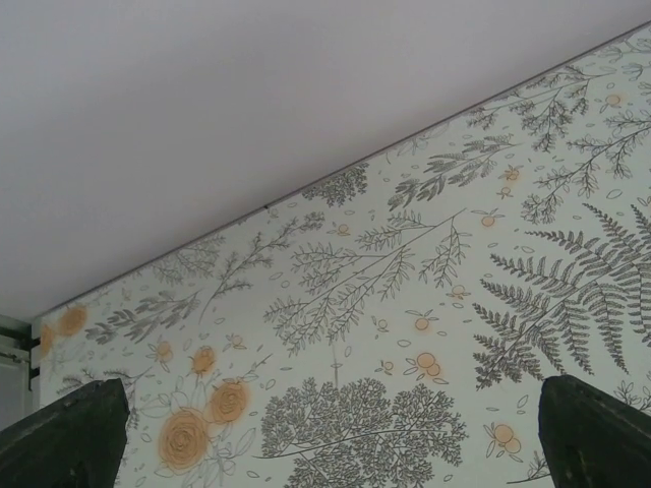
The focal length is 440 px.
From the look of it, point 497,375 is 0.268 m from the camera.
From the look of it, point 201,166 is 0.333 m from the camera.
From the look of it, point 55,259 is 0.363 m from the camera.
From the look of it, point 573,281 is 0.280 m from the camera.
